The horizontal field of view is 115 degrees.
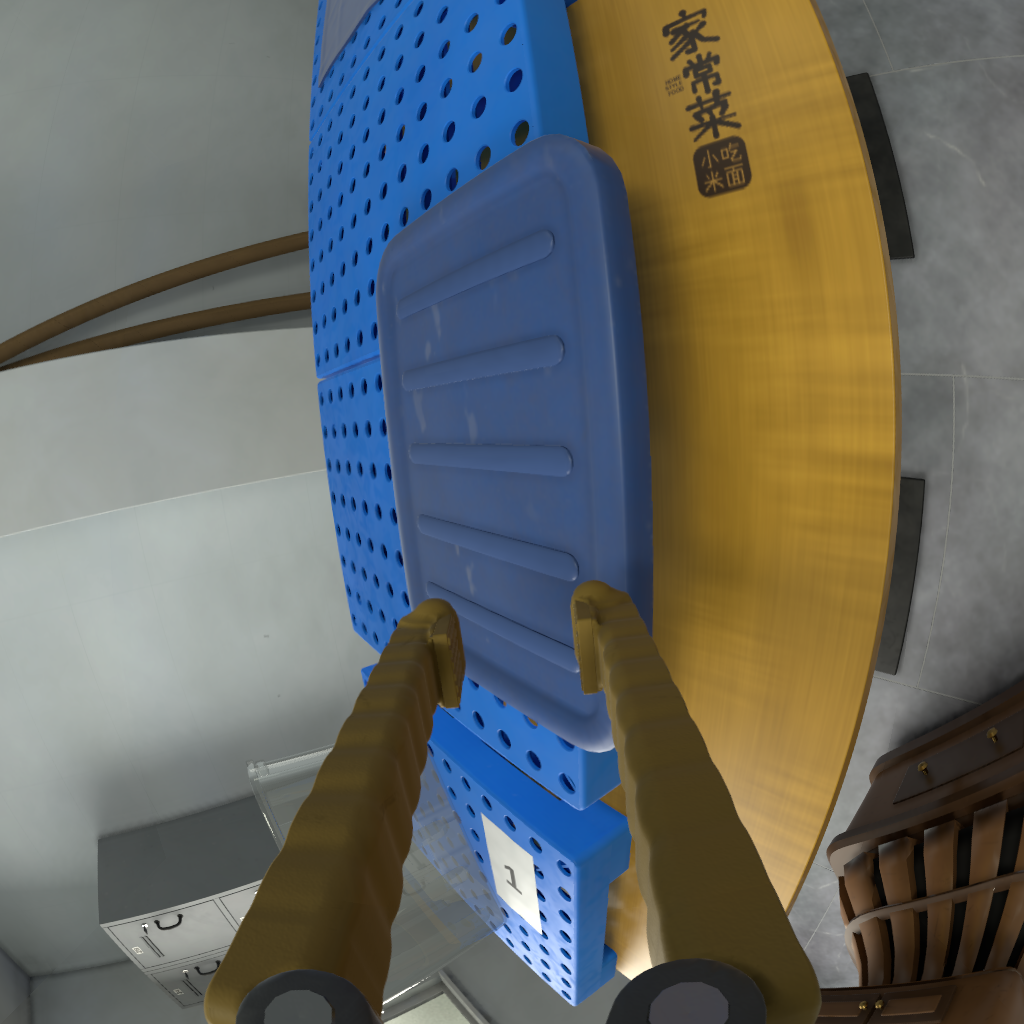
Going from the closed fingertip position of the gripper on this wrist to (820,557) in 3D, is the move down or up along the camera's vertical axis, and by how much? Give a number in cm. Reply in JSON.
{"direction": "up", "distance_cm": 2.9}

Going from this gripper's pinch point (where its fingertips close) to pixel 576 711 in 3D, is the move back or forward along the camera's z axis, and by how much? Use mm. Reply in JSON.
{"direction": "forward", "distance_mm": 103}

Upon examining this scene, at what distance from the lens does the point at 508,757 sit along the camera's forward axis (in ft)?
1.520

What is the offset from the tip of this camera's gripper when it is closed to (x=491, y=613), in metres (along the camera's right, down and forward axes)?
(-0.018, 0.022, 0.163)

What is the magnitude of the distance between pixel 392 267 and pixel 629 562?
33.7 cm

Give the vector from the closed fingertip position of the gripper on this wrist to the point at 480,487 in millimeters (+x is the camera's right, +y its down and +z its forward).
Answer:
(-25, -74, 144)

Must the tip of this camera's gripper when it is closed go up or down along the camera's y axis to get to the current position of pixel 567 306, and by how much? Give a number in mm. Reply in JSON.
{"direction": "up", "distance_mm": 170}

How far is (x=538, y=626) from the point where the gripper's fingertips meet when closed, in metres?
0.123

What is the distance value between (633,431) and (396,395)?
0.267 metres

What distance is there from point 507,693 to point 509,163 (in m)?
0.383

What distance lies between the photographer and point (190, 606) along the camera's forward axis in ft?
4.713

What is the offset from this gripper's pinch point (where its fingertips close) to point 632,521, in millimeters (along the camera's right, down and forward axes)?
(61, -51, 37)

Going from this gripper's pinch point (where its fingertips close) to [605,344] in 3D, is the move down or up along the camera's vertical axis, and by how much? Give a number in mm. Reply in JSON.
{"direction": "up", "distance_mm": 141}

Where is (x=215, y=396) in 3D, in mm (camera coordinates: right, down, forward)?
(-716, -279, 1073)

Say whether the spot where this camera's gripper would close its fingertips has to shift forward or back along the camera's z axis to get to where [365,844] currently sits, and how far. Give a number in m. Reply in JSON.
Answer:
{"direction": "back", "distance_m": 0.147}

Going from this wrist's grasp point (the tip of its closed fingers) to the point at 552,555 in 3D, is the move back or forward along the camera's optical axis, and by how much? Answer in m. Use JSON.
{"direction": "forward", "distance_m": 0.089}

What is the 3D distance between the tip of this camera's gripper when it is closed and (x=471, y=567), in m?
0.181

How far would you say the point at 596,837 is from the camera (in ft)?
1.428

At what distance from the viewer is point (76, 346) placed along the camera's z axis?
1030mm

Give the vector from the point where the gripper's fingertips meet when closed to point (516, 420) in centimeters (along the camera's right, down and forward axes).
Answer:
(0.0, -11.5, 9.6)
